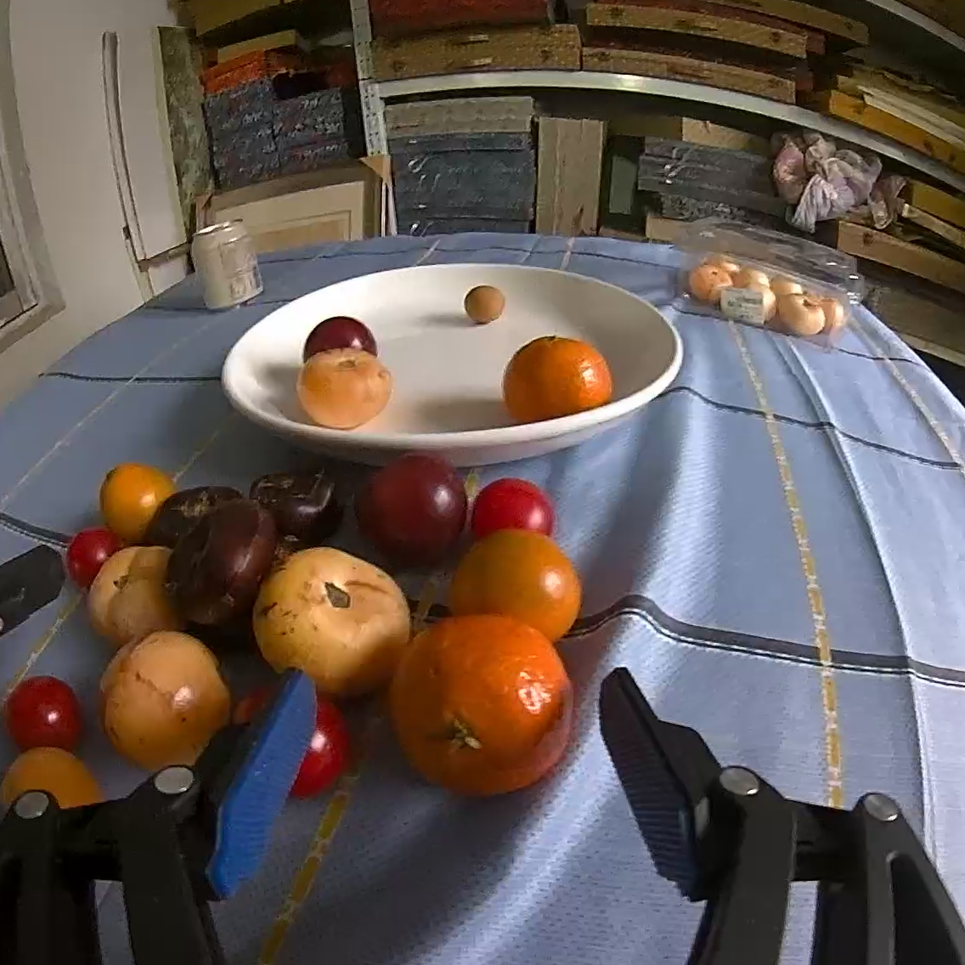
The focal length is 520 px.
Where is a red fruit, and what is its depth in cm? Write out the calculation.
Pixel: (512, 503)
Edges: (472, 509), (552, 505)
Apparent span = sqrt((552 - 472)^2 + (509 - 505)^2) = 80 px
Real span: about 2.9 cm
Depth = focal length * real span / apparent span = 520 * 2.9 / 80 = 18.9 cm
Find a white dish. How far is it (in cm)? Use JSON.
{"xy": [446, 364], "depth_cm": 30.5}
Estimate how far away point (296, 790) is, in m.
0.124
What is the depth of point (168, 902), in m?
0.046
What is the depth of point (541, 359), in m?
0.212
